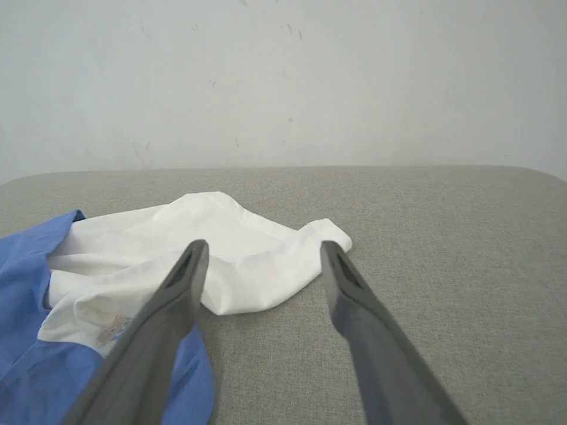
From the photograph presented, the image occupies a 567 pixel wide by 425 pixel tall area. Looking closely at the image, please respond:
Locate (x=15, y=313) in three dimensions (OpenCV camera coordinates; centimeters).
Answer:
(-22.5, 8.5, 22.5)

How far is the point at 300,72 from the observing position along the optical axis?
0.549 metres

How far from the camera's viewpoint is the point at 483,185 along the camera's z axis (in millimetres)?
418

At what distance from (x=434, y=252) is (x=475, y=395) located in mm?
134

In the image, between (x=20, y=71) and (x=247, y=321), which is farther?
(x=20, y=71)

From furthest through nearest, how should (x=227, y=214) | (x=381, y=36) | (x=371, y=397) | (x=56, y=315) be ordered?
1. (x=381, y=36)
2. (x=227, y=214)
3. (x=56, y=315)
4. (x=371, y=397)

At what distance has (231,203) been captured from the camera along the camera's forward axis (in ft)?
1.177

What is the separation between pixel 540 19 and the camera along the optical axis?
1.497ft

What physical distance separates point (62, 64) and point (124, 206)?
44.6 cm

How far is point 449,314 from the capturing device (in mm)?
242

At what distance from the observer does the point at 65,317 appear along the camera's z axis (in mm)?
193

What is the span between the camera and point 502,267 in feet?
0.919

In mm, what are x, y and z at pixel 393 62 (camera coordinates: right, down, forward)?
(194, -264, 521)

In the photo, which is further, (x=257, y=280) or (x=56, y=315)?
(x=257, y=280)

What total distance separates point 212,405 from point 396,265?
198 millimetres

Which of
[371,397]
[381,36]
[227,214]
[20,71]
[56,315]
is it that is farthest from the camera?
[20,71]

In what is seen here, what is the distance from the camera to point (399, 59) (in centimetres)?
51.7

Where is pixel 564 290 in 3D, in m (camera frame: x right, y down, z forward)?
(0.244, 0.067, 0.257)

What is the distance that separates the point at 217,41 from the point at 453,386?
59.9 centimetres

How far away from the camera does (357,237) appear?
0.321 m

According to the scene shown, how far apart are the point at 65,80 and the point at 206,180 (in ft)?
1.523

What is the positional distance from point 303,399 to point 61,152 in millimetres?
863
